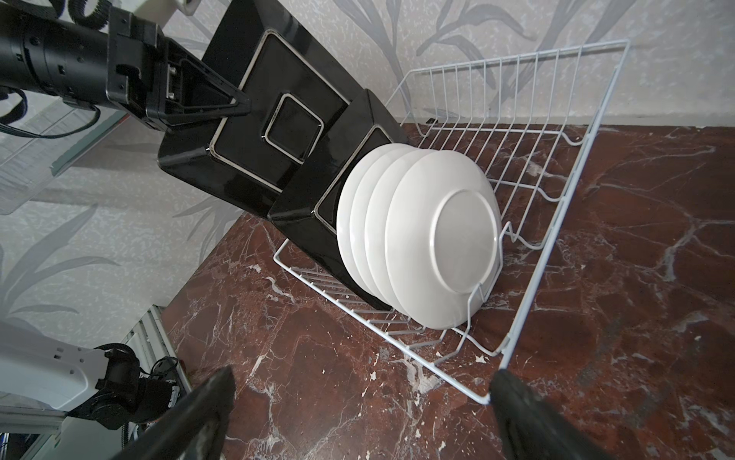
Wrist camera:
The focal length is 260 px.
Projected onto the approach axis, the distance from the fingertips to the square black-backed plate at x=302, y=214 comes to 21 centimeters.
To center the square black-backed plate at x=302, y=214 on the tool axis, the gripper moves 6 centimeters to the left and 3 centimeters down.
